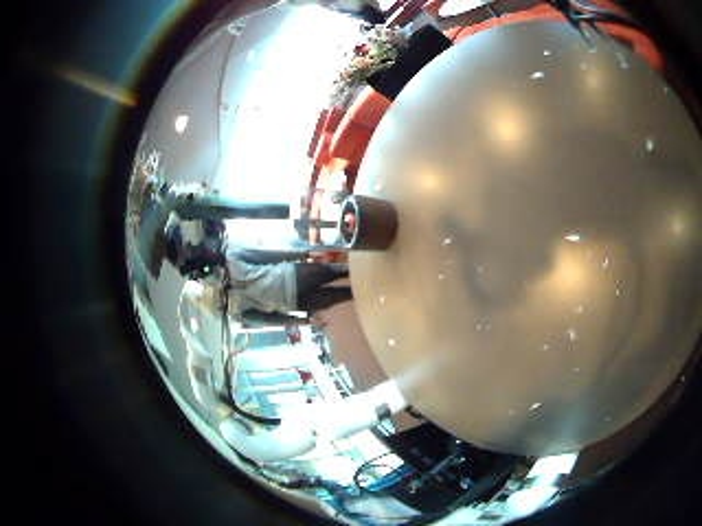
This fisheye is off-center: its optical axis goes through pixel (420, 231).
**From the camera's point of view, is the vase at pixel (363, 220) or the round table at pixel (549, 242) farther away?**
vase

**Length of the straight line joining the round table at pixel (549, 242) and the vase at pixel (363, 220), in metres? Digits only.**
0.283

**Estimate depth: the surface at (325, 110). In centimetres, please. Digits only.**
335.3

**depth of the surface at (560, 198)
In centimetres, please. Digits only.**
14.5

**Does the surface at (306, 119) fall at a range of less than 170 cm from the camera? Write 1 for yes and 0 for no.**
0

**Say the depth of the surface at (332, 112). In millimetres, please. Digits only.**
3131

